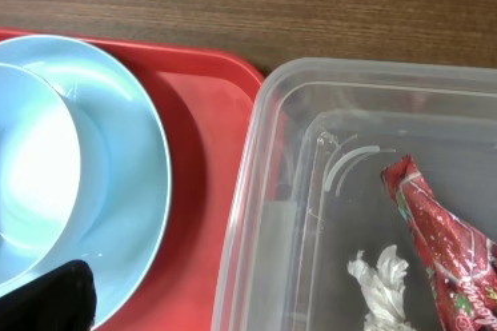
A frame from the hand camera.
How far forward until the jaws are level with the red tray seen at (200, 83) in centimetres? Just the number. 18.0
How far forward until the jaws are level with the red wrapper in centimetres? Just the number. 9.3
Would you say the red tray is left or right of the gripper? left
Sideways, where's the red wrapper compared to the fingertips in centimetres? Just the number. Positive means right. +8.3
